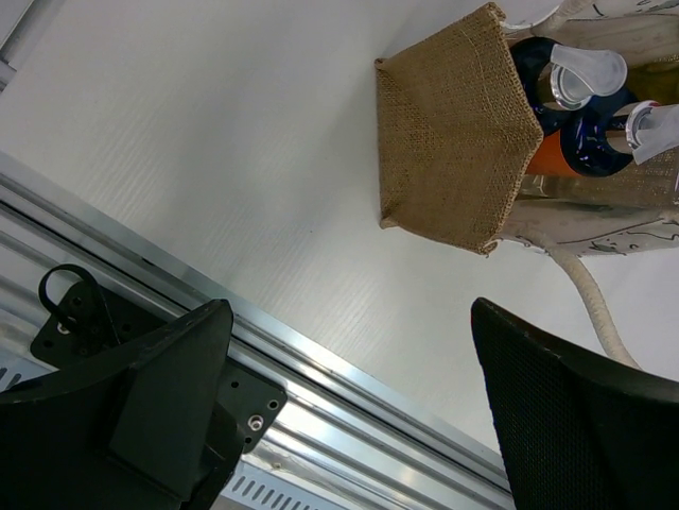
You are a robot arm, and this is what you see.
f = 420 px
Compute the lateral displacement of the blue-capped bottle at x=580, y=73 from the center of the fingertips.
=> 4.2 inches to the right.
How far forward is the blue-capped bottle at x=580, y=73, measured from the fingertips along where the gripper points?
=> 4.1 inches.
